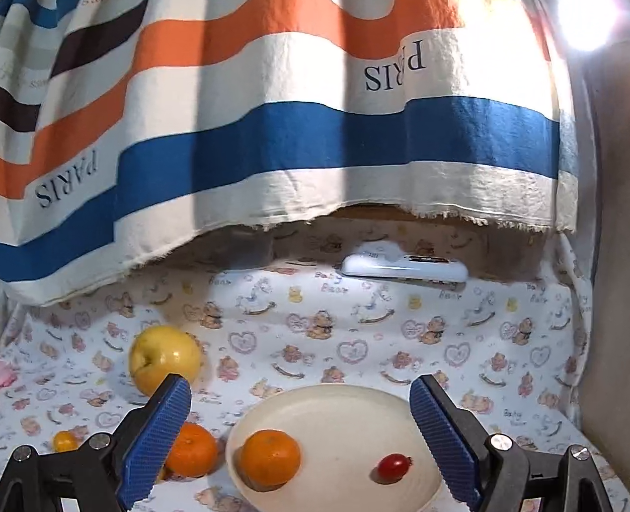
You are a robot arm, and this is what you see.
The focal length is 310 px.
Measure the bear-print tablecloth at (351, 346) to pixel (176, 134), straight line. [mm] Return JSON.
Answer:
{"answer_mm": 299}
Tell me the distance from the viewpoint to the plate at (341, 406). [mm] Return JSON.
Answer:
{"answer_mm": 308}
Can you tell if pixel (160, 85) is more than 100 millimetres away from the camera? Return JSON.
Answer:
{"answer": true}
